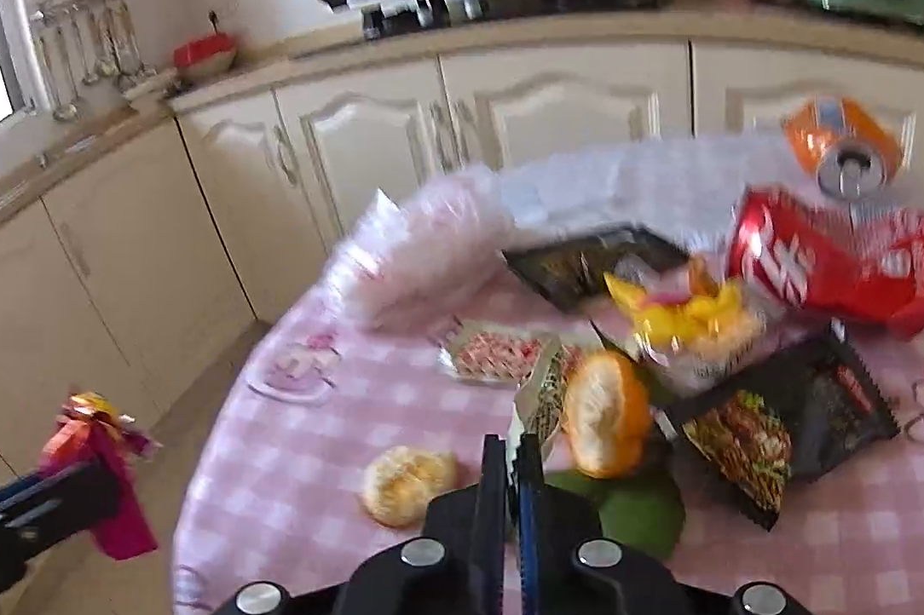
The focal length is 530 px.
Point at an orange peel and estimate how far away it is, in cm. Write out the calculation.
Location: (606, 412)
Opposite edges: (607, 349), (607, 478)
Apparent size = 478 - 349 = 129 px
Physical size: about 4.0 cm
Depth = focal length * physical size / apparent size = 530 * 4.0 / 129 = 16.4 cm
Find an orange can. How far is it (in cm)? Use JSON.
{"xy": [845, 148], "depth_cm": 28.5}
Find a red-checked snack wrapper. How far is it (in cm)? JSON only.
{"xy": [489, 353], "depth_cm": 23.7}
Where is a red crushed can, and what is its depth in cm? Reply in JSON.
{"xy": [840, 272], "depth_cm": 19.3}
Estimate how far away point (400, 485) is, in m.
0.178
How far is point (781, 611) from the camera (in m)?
0.061
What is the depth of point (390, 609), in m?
0.066
